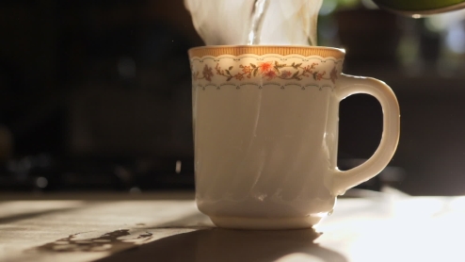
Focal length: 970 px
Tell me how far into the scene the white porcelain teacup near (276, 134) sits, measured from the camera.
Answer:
approximately 0.472 m
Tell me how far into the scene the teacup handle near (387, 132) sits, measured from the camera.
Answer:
approximately 0.491 m
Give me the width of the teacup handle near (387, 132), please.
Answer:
approximately 0.034 m
